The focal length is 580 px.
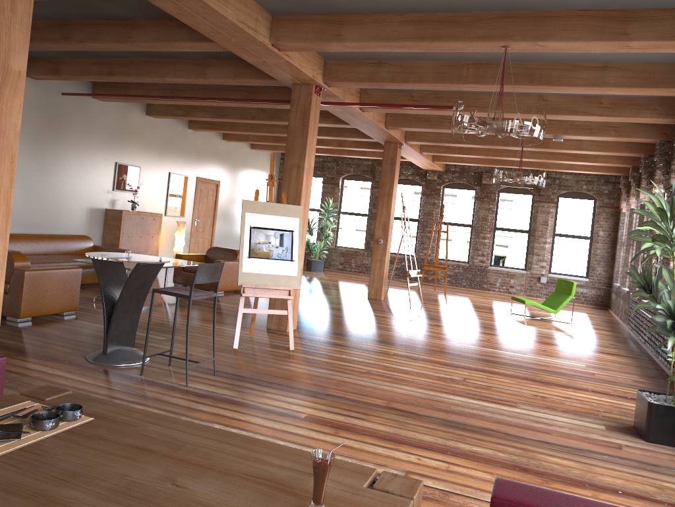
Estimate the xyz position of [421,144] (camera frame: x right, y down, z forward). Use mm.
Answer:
(1654, -1615, 11489)

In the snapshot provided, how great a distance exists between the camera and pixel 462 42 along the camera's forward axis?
5162 millimetres

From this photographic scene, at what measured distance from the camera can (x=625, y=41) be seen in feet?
15.5

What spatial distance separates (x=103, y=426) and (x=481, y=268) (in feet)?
46.1

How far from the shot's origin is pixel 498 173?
29.9ft

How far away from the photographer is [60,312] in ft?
22.0

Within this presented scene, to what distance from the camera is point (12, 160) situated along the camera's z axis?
10.9 feet

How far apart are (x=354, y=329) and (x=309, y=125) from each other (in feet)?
9.17

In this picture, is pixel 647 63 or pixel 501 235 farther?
pixel 501 235

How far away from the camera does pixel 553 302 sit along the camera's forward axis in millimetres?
11210

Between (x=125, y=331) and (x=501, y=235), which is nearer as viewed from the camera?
(x=125, y=331)

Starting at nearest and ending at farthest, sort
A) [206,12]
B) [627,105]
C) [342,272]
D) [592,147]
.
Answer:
[206,12], [627,105], [592,147], [342,272]

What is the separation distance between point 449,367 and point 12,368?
13.6 ft

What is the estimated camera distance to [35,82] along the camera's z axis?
912cm

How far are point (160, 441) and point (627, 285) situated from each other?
40.6 ft

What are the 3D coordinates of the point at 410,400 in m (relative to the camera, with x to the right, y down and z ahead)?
(0.61, 1.47, 4.93)

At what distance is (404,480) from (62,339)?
4.67 m

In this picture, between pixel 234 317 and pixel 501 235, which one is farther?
pixel 501 235

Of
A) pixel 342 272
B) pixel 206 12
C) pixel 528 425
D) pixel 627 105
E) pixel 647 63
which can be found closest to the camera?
pixel 528 425

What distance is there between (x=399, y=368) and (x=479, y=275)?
995 centimetres

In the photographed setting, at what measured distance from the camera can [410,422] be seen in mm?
4361

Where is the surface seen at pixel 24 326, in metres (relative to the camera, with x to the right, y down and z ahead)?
(-3.25, 1.04, 6.07)

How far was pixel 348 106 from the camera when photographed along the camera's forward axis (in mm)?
8348
